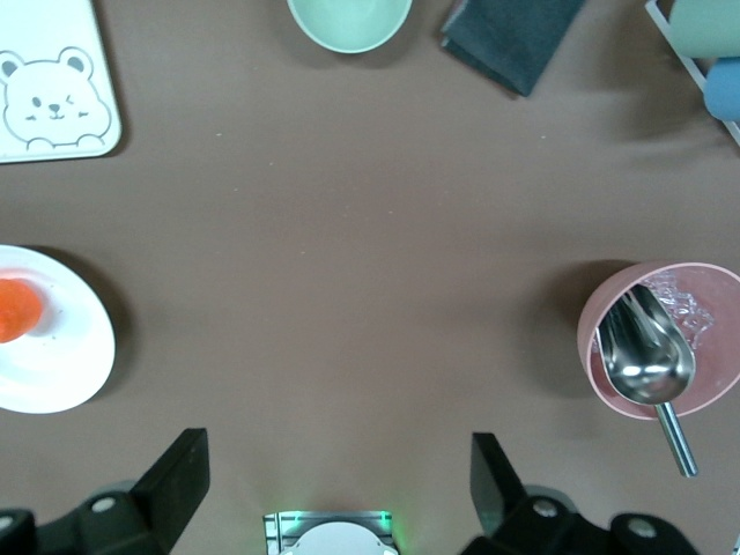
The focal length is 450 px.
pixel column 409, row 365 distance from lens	609 mm.
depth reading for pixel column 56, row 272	529 mm.
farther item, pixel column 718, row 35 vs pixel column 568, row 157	Pixel column 568, row 157.
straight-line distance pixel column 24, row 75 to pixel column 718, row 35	700 mm.
